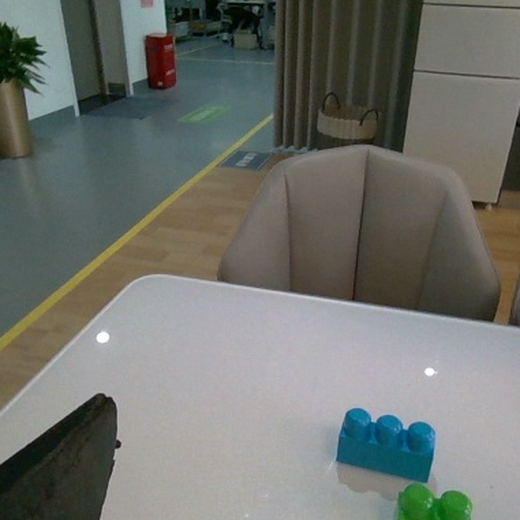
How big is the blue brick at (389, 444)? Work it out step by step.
True size ≈ 9.3 cm
Opposite edges: (340, 433), (433, 454)
Apparent size = √((433 - 340)² + (454 - 433)²) = 95 px
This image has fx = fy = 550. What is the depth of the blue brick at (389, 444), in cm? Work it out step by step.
Distance from the camera = focal length · true size / apparent size = 550 · 9.3 / 95 = 53.8 cm
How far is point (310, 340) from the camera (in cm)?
78.4
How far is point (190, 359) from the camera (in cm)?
73.6
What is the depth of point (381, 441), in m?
0.544
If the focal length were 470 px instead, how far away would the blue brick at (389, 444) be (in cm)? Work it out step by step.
Distance from the camera = focal length · true size / apparent size = 470 · 9.3 / 95 = 46.0 cm
